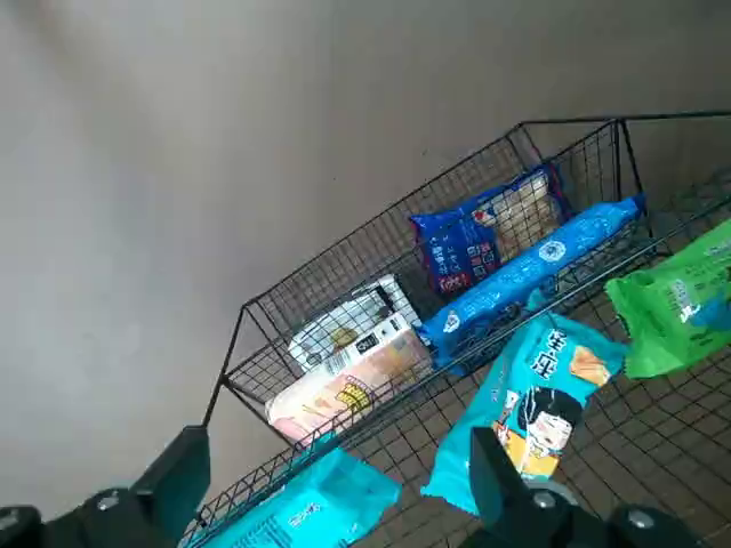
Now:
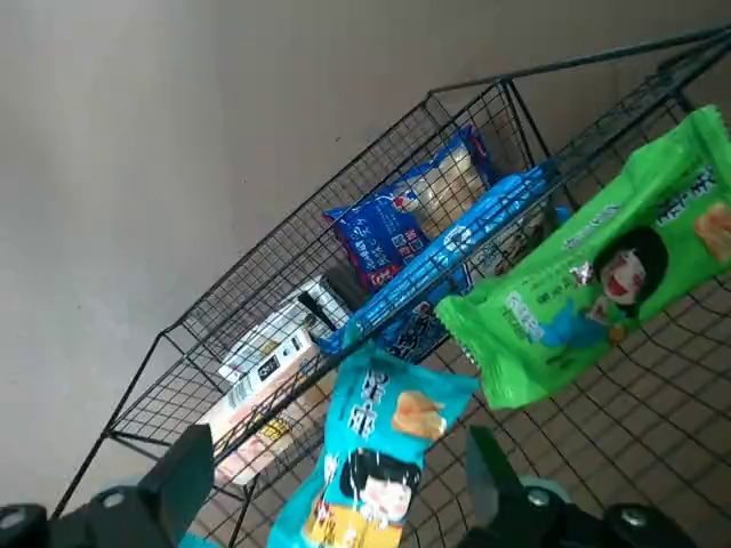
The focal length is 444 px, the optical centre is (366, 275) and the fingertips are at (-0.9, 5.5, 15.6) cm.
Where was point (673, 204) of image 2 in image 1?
out of view
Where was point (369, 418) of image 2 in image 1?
[552, 362]
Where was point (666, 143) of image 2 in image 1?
out of view
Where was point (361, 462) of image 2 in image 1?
[537, 399]
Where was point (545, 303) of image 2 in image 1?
[701, 290]
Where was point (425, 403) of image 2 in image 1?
[594, 357]
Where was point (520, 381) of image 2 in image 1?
[657, 356]
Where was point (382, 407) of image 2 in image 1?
[561, 355]
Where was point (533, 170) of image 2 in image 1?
[625, 201]
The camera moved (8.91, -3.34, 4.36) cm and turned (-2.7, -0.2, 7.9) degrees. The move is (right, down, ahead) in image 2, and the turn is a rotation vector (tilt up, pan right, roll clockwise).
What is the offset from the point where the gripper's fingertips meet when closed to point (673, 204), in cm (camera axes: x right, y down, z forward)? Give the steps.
Same point in image 1: out of view, so can't triangulate
Estimated depth: about 15.5 cm
Right of the camera = (x - centre x) * depth / focal length = (673 - 366) * 15.5 / 444 = 10.7 cm
Down from the camera = (y - centre y) * depth / focal length = (204 - 275) * 15.5 / 444 = -2.5 cm
Offset = (right, down, depth) - fingertips = (10.7, -2.5, 15.5) - (-0.9, 5.5, 15.6) = (11.6, -8.0, -0.1) cm
Between the fingers? no
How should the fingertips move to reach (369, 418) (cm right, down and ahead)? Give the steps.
Same point in image 1: (552, 362)
Lens distortion: small
With the camera's turn undone = (552, 362) rotated by (2.7, 0.2, -7.9) degrees = (561, 314)
Disparity in x = 561 - 369 = 192 px
Pixels from centre = 561 - 366 = 195 px
Depth = (focal length * move right - pixels from centre * move ahead) / disparity = (444 * 8.91 - 195 * 4.36) / 192 = (3956.04 - 850.2) / 192 = 3105.84 / 192 = 16.2 cm
Right of the camera = (x - centre x) * depth / focal length = (369 - 366) * 16.2 / 444 = 0.1 cm
Down from the camera = (y - centre y) * depth / focal length = (418 - 275) * 16.2 / 444 = 5.2 cm
Offset = (right, down, depth) - fingertips = (0.1, 5.2, 16.2) - (-0.9, 5.5, 15.6) = (1.0, -0.3, 0.6) cm
Between the fingers? maybe
